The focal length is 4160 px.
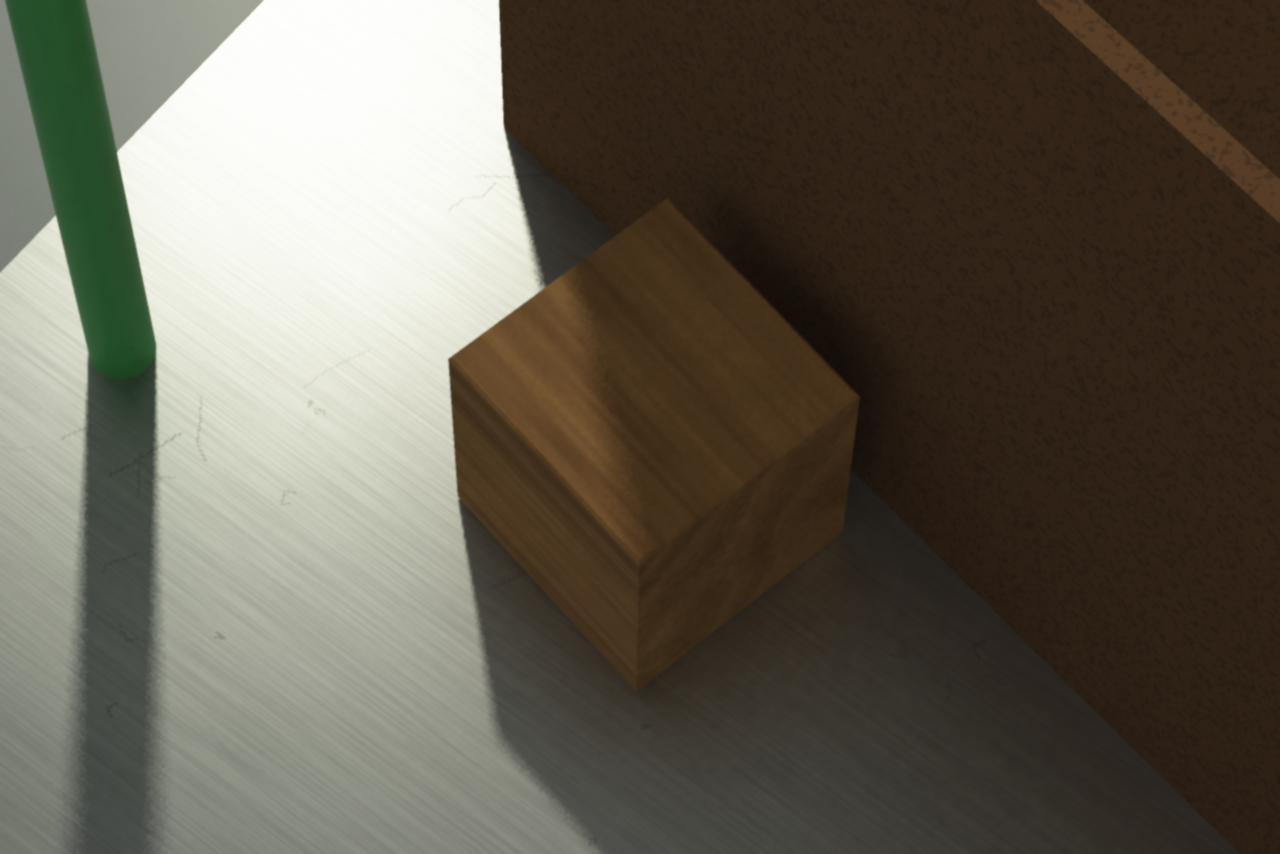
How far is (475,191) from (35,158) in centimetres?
7.6

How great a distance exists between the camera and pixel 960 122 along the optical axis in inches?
22.50

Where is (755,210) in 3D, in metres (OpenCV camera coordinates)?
(0.018, -0.034, 0.651)

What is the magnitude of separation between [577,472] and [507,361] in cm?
2.2

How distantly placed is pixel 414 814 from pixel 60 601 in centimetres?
6.9

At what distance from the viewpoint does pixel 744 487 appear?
63.4cm

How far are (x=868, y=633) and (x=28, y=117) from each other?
17.3 cm

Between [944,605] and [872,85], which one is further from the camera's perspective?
[944,605]

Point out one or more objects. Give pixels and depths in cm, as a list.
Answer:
- block [652,442]: 63.6 cm

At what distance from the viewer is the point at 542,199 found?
71.2 centimetres

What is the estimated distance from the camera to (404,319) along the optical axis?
2.302ft

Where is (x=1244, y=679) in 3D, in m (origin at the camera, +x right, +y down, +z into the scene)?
(0.089, 0.037, 0.615)

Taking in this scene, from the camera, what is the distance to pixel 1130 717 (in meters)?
0.661

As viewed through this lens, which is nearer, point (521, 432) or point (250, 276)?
point (521, 432)

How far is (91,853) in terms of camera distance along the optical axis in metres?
0.659

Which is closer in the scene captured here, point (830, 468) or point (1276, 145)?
point (830, 468)

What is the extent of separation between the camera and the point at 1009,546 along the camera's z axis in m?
0.656

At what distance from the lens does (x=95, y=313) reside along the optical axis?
67.6 centimetres
